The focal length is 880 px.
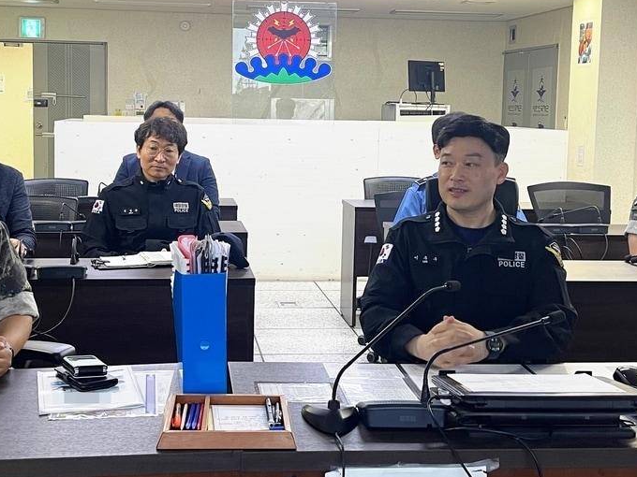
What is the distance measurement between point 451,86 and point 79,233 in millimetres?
9624

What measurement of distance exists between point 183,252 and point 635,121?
8510 mm

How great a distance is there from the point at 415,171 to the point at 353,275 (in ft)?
6.58

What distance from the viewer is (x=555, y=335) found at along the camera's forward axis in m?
2.62

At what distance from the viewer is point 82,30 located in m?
12.5

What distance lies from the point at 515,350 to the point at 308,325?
149 inches

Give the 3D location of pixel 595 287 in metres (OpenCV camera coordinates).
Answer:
(1.21, 0.21, 3.91)

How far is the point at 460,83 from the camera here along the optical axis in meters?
13.5

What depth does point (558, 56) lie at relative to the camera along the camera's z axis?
38.3 ft

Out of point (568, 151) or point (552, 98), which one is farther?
point (552, 98)

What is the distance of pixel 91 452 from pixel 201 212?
2767 mm

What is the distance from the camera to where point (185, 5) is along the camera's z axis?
11643 millimetres

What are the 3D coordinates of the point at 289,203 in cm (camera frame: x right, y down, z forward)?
(-26, -32, 784)

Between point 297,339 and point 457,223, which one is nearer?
point 457,223

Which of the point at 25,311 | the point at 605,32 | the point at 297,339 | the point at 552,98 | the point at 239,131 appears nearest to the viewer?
the point at 25,311

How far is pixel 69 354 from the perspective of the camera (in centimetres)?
241

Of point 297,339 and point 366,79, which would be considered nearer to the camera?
point 297,339

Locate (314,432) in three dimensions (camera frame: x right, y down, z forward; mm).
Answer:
(-10, 393, 1815)

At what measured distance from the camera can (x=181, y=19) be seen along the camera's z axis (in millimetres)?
12595

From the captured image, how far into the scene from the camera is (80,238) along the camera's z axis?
4518 mm

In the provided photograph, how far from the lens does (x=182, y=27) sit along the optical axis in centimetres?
1264

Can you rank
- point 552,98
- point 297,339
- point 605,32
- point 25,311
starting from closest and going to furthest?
point 25,311 → point 297,339 → point 605,32 → point 552,98

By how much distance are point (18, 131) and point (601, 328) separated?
10.2 metres
